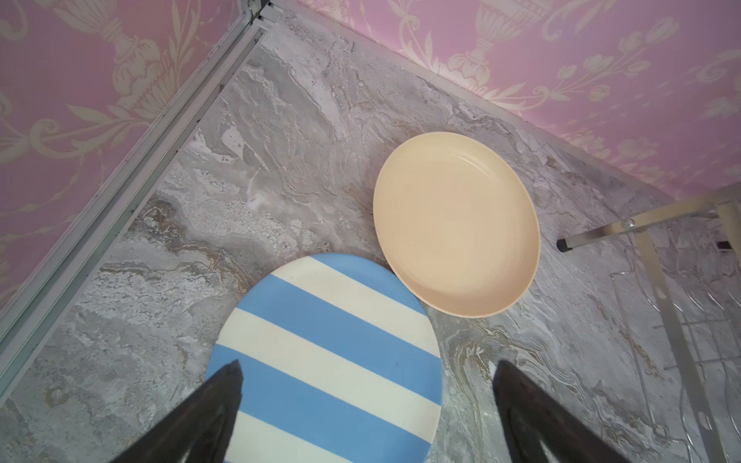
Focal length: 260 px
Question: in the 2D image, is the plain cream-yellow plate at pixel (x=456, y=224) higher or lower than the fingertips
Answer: The plain cream-yellow plate at pixel (x=456, y=224) is higher in the 2D image.

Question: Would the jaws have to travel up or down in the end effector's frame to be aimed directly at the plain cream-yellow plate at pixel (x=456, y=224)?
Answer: It's down.

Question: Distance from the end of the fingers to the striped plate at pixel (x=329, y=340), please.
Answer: About 15.7 centimetres.

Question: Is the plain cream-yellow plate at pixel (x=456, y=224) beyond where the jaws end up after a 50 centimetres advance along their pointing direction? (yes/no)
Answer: no

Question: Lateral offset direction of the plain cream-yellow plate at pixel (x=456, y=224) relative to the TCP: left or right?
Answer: Easy: right.

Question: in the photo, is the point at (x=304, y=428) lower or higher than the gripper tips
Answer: In the photo, the point at (x=304, y=428) appears lower than the gripper tips.

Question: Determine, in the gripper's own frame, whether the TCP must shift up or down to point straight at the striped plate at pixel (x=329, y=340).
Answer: Shift down.

